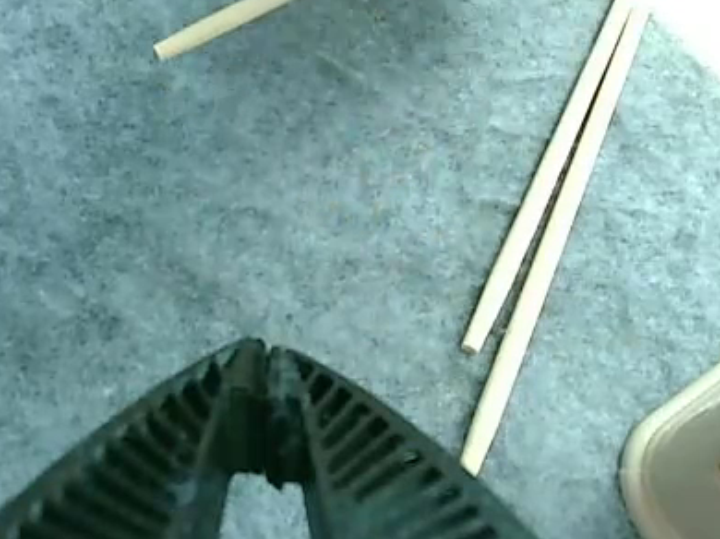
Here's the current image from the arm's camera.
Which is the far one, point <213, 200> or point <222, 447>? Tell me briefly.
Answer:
I'd go with point <213, 200>.
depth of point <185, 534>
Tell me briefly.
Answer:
9.0 cm, roughly.
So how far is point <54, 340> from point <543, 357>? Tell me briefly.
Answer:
roughly 11.1 cm
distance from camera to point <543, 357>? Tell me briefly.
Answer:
About 20.1 cm.
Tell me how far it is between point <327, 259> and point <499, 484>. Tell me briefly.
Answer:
The distance is about 6.3 cm.
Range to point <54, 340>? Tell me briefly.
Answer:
About 17.7 cm.
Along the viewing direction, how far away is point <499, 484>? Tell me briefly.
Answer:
18.6 cm.
